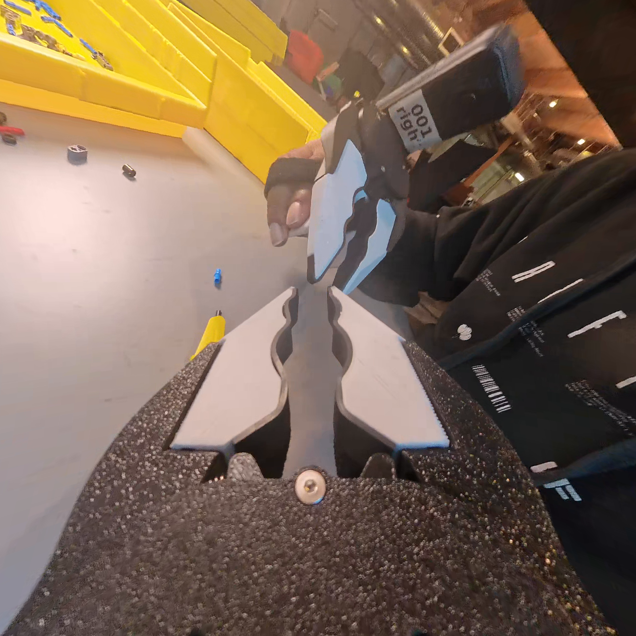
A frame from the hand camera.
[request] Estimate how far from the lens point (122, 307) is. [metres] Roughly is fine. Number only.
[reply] 0.17
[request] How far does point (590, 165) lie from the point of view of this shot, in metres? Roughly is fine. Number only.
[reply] 0.28
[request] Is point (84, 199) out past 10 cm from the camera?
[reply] yes
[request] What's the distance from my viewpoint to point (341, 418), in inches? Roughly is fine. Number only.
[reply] 3
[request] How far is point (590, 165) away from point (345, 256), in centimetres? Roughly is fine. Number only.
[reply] 31
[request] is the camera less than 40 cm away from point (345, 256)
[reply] yes
